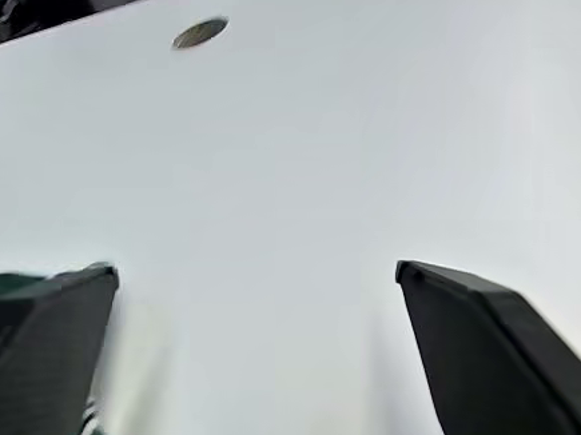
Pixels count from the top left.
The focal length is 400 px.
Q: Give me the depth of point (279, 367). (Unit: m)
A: Approximately 0.145 m.
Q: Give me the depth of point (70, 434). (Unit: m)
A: Approximately 0.074 m.
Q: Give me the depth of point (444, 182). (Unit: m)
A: Approximately 0.184 m.
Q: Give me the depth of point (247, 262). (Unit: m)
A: Approximately 0.185 m.
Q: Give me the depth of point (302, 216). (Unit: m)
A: Approximately 0.194 m.
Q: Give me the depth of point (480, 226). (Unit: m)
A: Approximately 0.164 m.
